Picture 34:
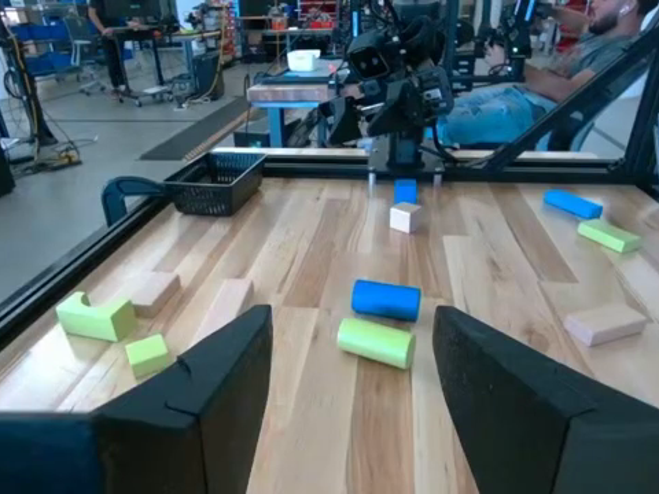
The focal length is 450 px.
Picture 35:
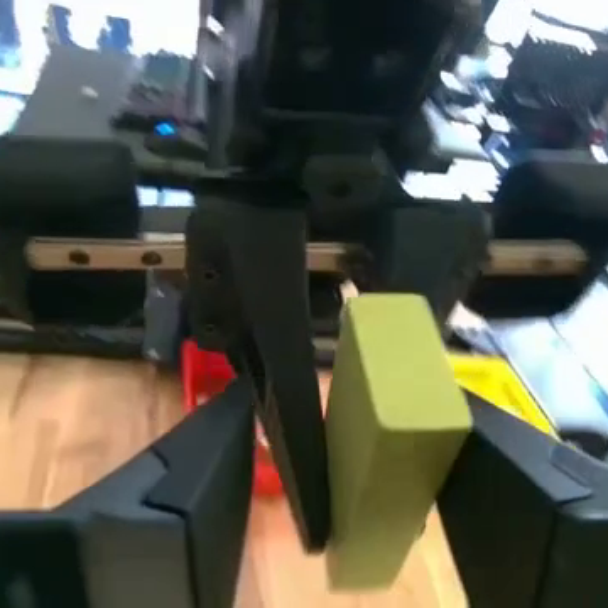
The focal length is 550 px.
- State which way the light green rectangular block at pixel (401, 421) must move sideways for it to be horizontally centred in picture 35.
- Left
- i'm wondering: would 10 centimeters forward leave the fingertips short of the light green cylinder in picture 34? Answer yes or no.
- Yes
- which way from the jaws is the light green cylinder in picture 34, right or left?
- Right
